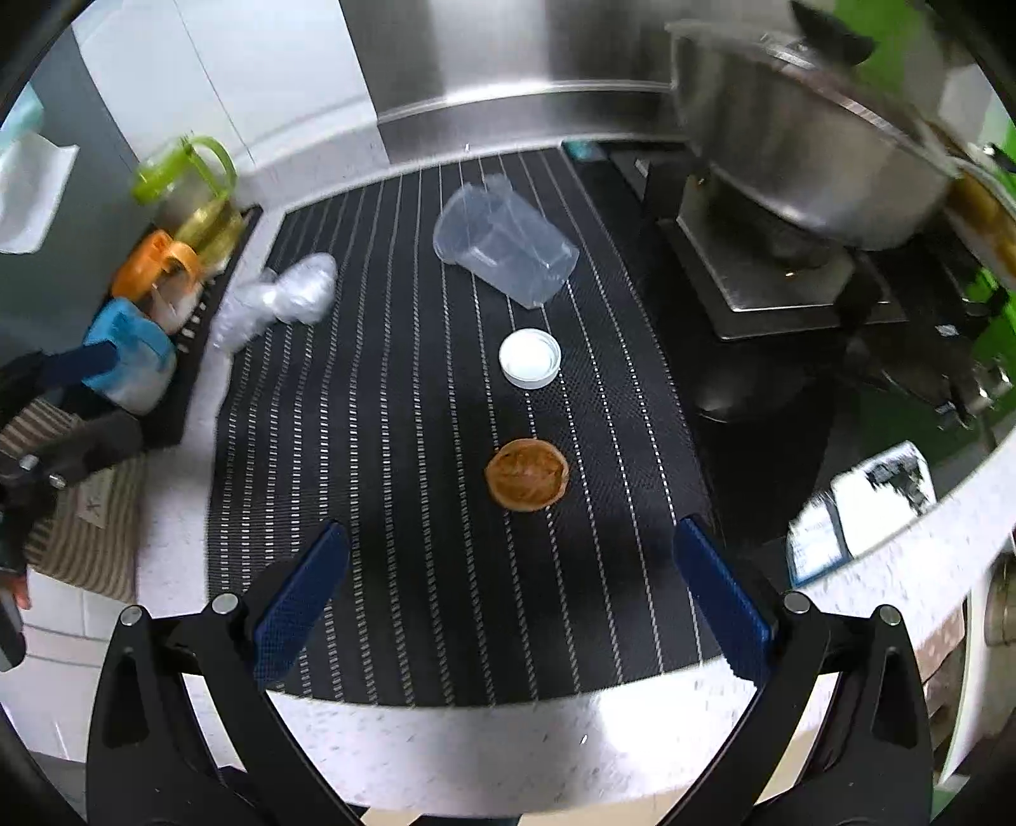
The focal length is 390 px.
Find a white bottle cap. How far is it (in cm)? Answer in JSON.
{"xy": [529, 358], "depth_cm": 20.8}
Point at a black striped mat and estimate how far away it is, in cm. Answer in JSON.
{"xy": [407, 483], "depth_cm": 19.8}
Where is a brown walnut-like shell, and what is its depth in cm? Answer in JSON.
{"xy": [526, 474], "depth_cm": 18.0}
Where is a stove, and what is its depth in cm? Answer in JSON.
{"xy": [775, 279], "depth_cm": 21.7}
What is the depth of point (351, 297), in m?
0.263
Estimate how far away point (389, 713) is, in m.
0.147
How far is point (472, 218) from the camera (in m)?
0.202
